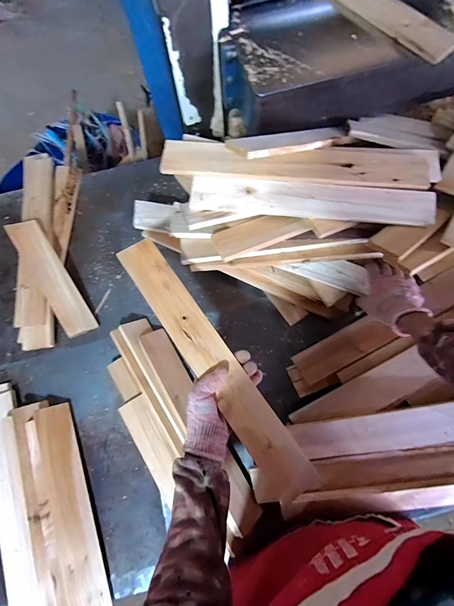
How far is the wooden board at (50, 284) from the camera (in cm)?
70.7
